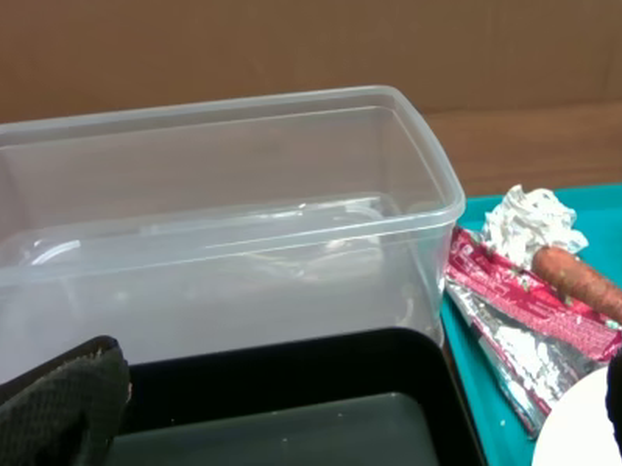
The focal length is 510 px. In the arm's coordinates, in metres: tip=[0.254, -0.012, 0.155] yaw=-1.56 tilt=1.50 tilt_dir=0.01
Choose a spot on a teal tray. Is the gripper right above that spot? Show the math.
Teal tray: pixel (614, 208)
Going straight down, the gripper lands: below the picture
Gap right in the picture ≈ 0.203 m
Gap up in the picture ≈ 0.295 m
Picture right, in the arm's axes = (cos(yaw), sin(yaw)) = (cos(-1.56), sin(-1.56)) = (0.011, -1.000)
Picture up, in the arm's axes = (-sin(yaw), cos(yaw)) = (1.000, 0.011)
Move = gap right × picture right + gap up × picture up = 0.203 × (0.011, -1.000) + 0.295 × (1.000, 0.011) = (0.297, -0.200) m
New position = tip + move = (0.254, -0.012) + (0.297, -0.200) = (0.551, -0.212) m
Length of the move = √(0.297² + (-0.200)²) = 0.358 m
Lined up (within 0.02 m)? 0.358 ≥ 0.02, so no
